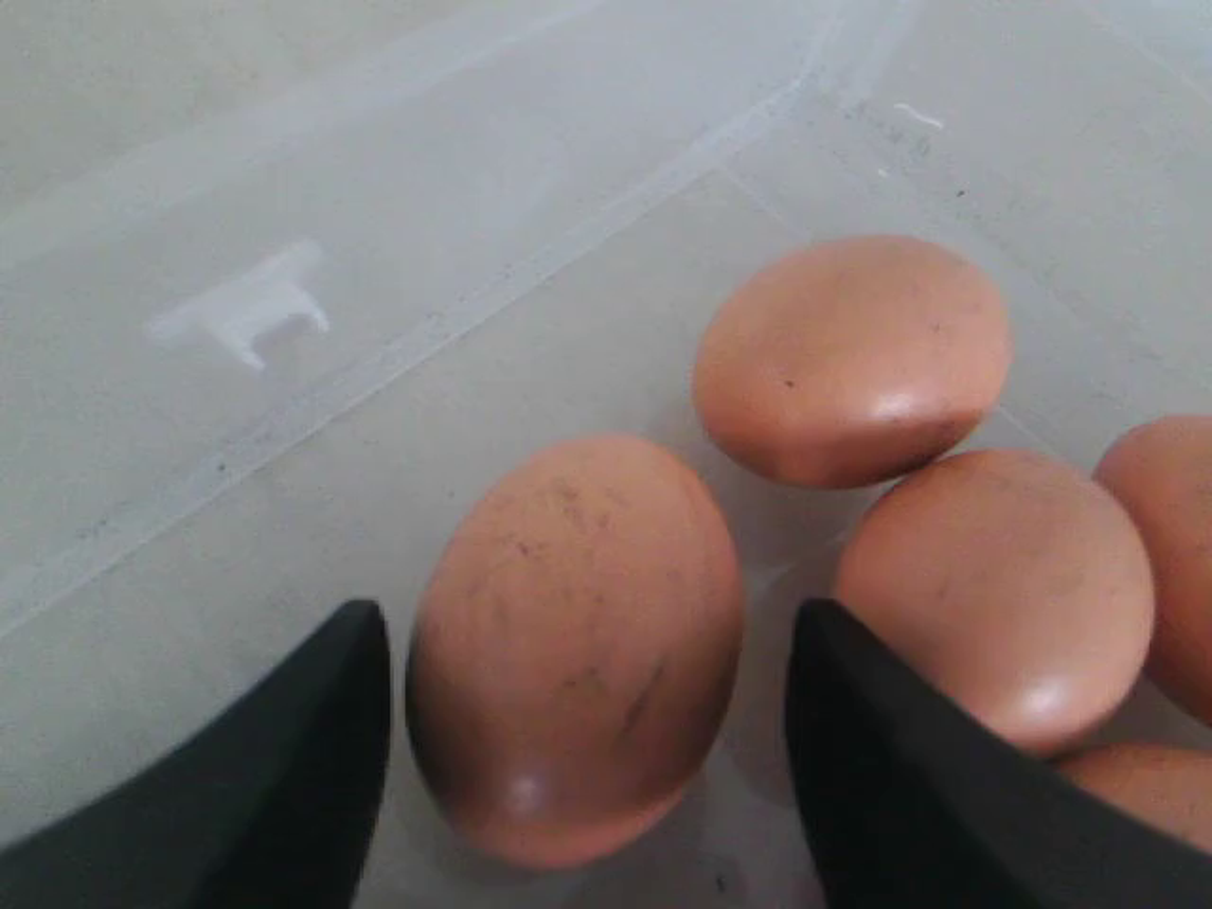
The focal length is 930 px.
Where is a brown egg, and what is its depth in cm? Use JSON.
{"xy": [578, 635], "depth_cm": 10.2}
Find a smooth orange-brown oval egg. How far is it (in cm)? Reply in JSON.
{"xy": [1159, 784], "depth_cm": 11.7}
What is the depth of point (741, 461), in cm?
15.0
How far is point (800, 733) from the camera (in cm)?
11.9
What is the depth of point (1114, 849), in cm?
6.9
